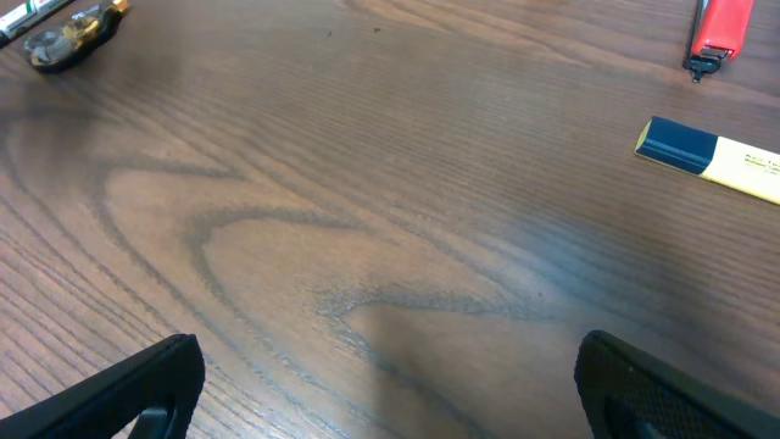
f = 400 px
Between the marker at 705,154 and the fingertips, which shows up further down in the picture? the fingertips
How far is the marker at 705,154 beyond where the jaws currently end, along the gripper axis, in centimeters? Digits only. 13.2
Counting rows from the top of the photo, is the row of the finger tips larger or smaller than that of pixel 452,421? smaller
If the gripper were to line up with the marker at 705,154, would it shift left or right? right
